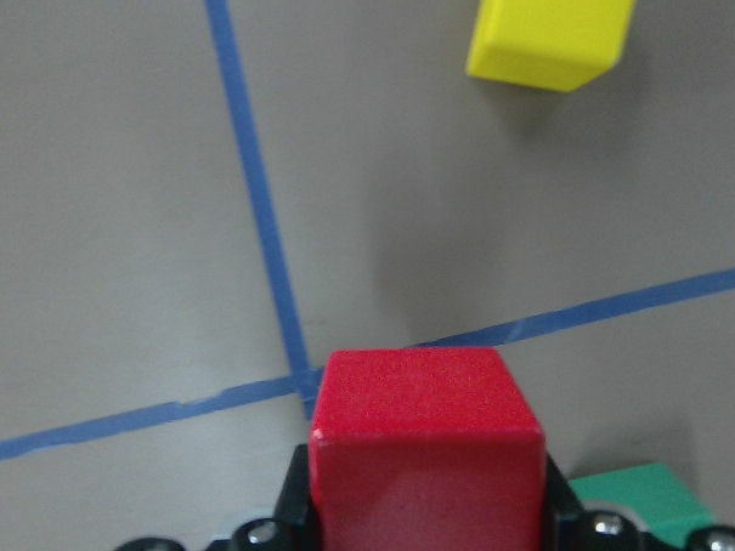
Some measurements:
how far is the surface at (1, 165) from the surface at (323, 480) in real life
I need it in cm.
Just about 24.3 cm.
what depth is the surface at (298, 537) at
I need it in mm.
Close to 117 mm.
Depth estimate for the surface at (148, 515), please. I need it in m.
That's 0.293 m.
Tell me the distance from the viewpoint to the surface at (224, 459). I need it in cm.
I'd say 28.9 cm.
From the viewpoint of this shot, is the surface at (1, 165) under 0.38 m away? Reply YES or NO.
YES
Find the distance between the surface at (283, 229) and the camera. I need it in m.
Roughly 0.273 m.
